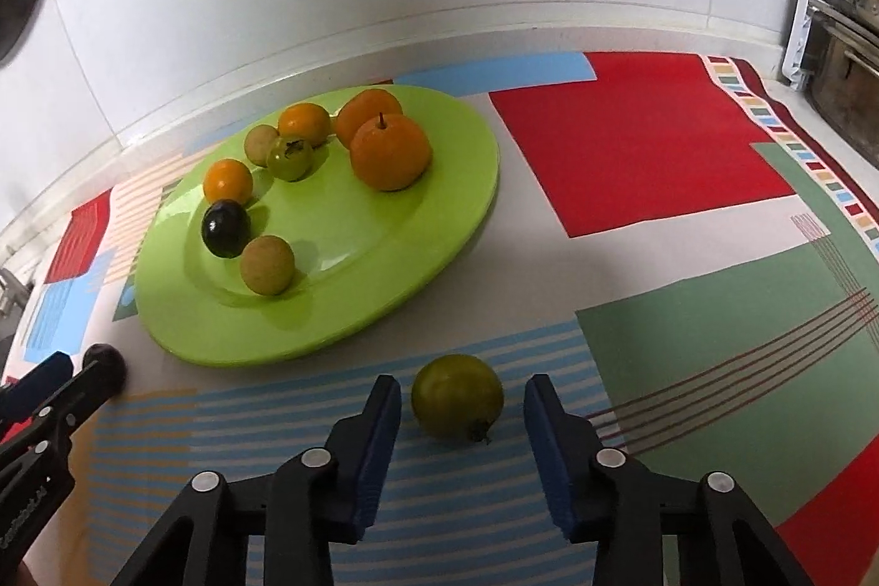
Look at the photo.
quick check: the green fruit or the patterned mat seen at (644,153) closer to cam? the green fruit
In the real world, how wide is the green fruit? 28 mm
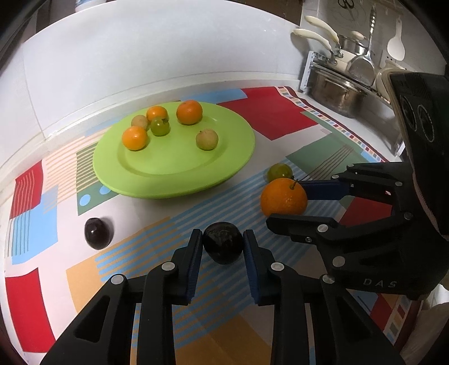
quick check: the large orange or the green plate closer to cam? the large orange
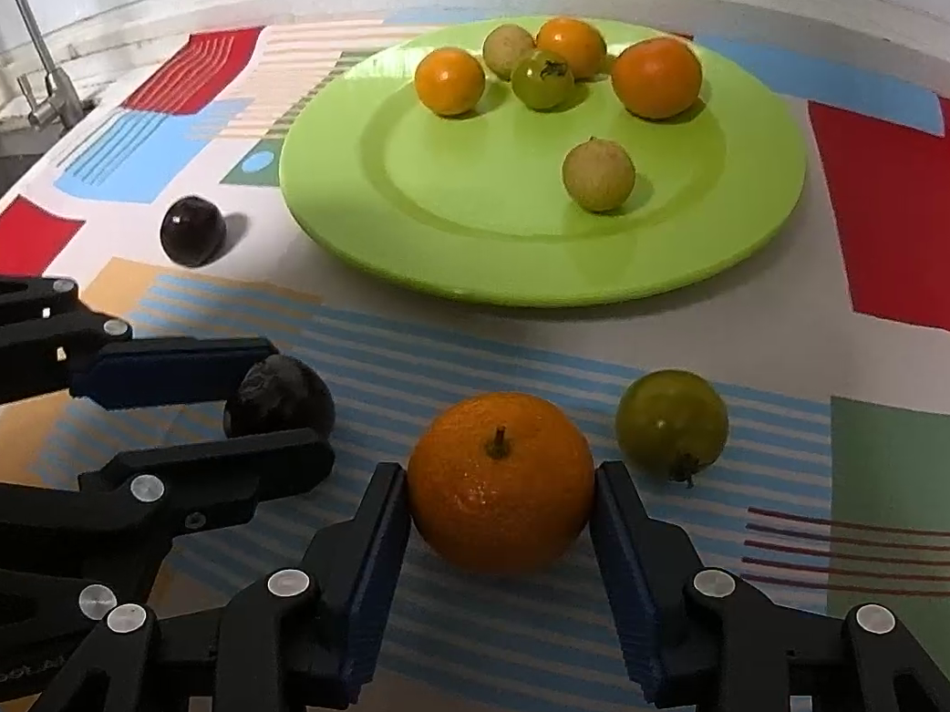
quick check: the green tomato or the green plate closer to cam? the green tomato
